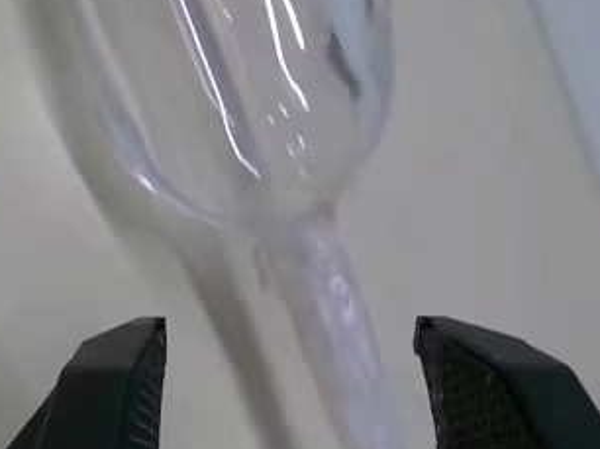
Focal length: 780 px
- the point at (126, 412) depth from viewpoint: 7 cm.
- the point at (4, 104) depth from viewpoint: 17 cm.
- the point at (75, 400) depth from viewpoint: 7 cm.
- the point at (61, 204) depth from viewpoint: 18 cm.
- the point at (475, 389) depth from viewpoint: 8 cm.
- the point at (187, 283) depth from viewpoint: 20 cm.
